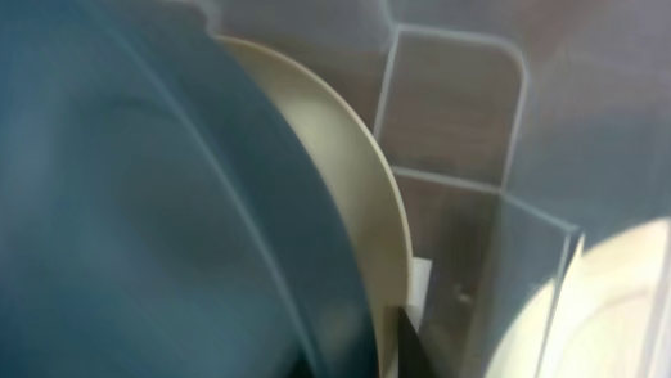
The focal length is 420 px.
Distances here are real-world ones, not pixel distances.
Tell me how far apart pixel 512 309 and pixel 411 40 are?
0.486ft

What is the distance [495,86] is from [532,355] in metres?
0.139

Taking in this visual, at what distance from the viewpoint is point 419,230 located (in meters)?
0.217

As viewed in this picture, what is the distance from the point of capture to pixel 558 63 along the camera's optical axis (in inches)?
8.06

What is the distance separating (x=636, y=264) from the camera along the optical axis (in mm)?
198

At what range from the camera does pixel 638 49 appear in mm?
197

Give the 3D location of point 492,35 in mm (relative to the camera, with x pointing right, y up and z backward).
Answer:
(82, 80, -210)

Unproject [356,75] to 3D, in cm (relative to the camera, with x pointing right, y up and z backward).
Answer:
(1.1, 6.0, -22.0)

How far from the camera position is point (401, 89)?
0.711 ft

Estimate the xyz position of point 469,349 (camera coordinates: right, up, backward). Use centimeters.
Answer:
(7.0, -8.3, -21.4)

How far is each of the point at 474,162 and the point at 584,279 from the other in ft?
0.260

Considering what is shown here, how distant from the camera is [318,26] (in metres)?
0.221

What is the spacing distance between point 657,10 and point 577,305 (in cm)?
15.1

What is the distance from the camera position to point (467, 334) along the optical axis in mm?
214

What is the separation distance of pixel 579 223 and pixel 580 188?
0.057 feet

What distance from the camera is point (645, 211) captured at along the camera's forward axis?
0.197 m

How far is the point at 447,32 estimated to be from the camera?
21.3 centimetres

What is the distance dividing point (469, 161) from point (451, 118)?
0.024 m
